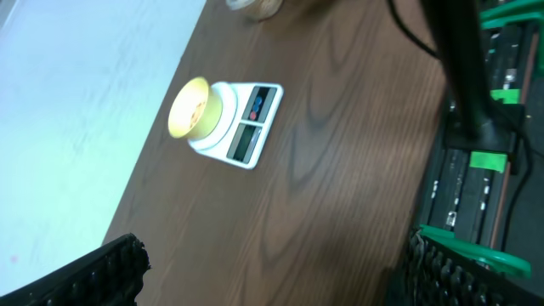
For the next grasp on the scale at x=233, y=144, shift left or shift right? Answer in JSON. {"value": "left"}
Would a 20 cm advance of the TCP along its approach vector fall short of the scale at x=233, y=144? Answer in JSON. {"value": true}
